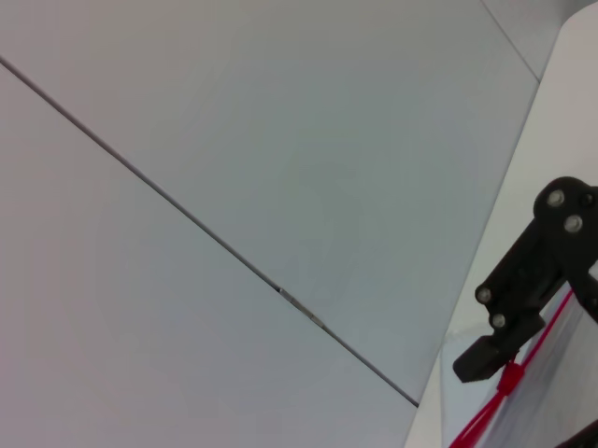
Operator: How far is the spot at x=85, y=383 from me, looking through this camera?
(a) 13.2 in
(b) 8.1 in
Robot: a
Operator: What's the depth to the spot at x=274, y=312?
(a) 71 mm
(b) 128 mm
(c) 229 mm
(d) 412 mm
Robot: d
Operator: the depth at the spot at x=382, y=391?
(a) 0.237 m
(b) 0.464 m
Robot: b
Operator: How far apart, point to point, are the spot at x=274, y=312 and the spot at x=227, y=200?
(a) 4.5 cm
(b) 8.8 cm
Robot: b
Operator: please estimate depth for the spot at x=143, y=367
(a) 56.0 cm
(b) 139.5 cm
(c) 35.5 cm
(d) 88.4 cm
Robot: c
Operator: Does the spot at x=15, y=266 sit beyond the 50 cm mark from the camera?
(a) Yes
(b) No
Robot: b
